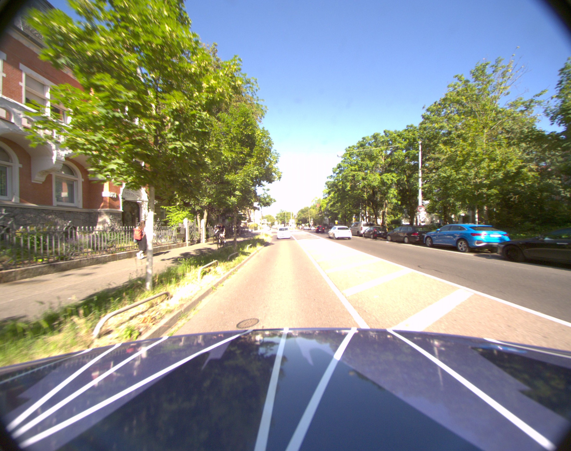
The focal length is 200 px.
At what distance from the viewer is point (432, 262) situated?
9.07 meters

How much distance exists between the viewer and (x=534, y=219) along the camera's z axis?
15029mm

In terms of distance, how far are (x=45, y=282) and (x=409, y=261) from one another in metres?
13.1

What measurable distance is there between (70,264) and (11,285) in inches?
60.5

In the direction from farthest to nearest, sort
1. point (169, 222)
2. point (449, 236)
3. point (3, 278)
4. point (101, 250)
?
point (169, 222), point (449, 236), point (101, 250), point (3, 278)

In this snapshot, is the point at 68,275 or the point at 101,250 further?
the point at 101,250

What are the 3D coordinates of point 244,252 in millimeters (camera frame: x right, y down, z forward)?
(-2427, 1450, 11643)

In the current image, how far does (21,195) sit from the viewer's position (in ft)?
32.0

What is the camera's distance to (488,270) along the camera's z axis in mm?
7464

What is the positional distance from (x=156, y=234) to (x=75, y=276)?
472 cm

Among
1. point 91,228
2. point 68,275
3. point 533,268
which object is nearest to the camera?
point 68,275

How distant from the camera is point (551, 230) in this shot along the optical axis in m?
13.7

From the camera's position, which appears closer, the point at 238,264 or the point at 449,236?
the point at 238,264

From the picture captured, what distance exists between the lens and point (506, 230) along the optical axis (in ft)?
53.4

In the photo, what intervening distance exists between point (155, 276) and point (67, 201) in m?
11.0

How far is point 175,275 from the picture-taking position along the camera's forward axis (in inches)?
231

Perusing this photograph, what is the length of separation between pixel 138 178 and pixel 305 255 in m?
9.36

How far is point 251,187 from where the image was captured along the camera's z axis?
908 cm

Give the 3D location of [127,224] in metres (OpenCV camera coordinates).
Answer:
(-12.06, -0.21, 15.22)

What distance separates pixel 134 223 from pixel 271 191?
44.8 feet

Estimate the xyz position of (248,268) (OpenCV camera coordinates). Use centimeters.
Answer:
(-162, 170, 847)

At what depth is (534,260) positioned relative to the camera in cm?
733

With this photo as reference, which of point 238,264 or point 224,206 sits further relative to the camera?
point 224,206
